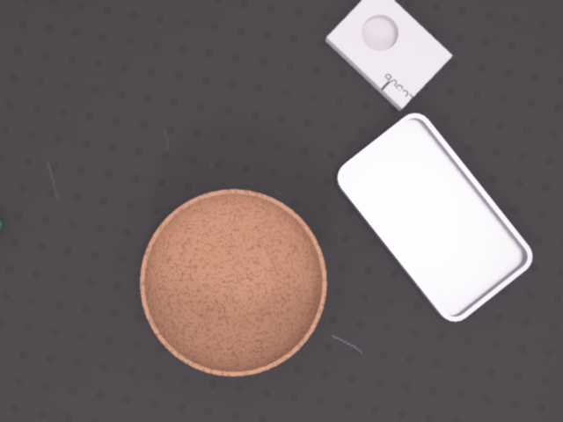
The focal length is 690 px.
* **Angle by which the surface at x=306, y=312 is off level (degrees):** 59 deg
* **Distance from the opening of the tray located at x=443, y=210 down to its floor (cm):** 0.8 centimeters
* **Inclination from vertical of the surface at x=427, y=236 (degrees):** 90 deg
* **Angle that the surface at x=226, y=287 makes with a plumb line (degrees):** 90 deg
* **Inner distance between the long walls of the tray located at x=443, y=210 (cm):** 5.9 centimeters
